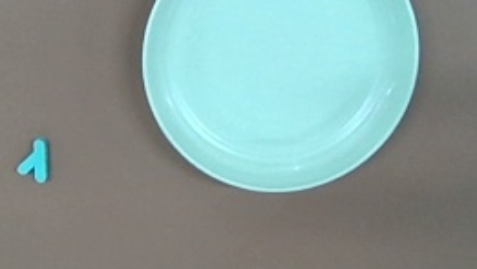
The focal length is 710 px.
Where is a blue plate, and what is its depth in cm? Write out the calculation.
Location: (280, 33)
Edges: (143, 55), (417, 55)
Size in the image = 417 - 143 = 274 px
Real size ≈ 19.7 cm
Depth = focal length · real size / size in the image = 710 · 19.7 / 274 = 51.0 cm
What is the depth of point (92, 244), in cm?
58.1
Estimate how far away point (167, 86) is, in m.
0.526
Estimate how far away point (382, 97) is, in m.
0.526
